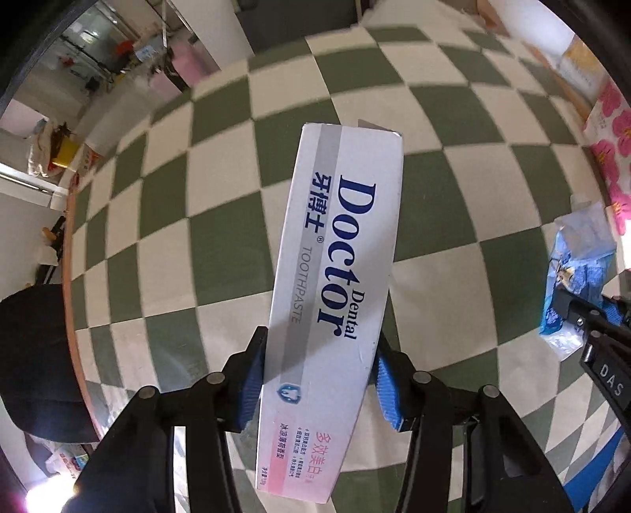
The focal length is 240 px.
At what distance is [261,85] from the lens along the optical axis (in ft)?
0.733

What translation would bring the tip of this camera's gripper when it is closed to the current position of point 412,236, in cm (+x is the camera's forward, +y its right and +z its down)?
(4.5, 7.4, -6.0)

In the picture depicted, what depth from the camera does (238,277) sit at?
198mm

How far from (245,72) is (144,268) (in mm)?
282

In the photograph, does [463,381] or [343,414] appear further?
[463,381]

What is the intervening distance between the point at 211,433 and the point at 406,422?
0.058 meters

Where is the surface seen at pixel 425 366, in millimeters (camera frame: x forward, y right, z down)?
(163, 84, 75)

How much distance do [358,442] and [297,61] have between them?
16.47 inches

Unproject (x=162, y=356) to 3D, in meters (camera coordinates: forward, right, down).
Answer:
(0.204, -0.163, 0.093)

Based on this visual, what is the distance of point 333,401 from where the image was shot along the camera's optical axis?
9.6cm

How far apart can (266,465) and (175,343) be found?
15.7 cm

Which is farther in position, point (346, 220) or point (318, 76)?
point (318, 76)

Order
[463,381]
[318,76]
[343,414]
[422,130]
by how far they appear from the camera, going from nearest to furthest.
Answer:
[343,414] < [463,381] < [422,130] < [318,76]

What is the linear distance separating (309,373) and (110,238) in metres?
0.329

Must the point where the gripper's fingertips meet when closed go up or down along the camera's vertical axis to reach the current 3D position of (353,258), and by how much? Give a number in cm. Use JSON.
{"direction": "up", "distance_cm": 3.9}

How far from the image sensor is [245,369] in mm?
84

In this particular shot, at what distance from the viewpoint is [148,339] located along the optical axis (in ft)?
0.690

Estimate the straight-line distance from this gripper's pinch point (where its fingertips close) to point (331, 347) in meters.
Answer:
0.034

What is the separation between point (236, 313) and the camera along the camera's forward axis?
194mm

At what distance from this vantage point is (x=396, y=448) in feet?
0.528

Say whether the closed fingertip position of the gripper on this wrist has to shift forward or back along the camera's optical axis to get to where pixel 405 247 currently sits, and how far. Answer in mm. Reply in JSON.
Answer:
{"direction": "forward", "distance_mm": 45}

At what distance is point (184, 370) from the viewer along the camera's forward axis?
0.649 ft

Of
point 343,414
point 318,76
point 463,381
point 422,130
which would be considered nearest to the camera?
point 343,414

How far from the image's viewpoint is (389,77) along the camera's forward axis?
0.643 feet

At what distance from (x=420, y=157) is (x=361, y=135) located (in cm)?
12.1

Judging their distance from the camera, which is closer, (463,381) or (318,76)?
(463,381)

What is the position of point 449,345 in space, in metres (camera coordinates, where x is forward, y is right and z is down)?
(0.161, 0.103, 0.060)
